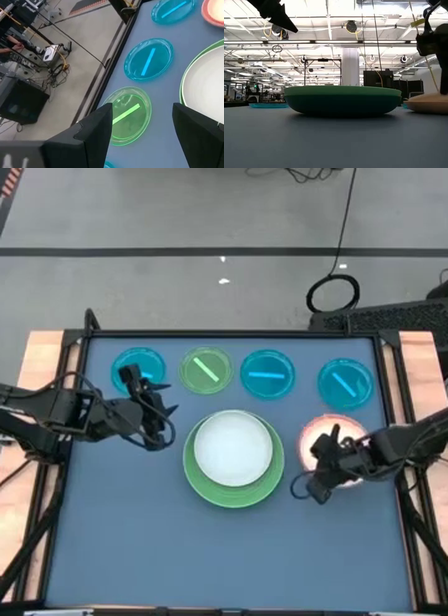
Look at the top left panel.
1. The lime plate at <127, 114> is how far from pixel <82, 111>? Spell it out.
one hundred fifty-five centimetres
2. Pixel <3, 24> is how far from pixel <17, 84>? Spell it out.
ninety-six centimetres
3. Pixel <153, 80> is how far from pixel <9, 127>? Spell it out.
two hundred ninety-nine centimetres
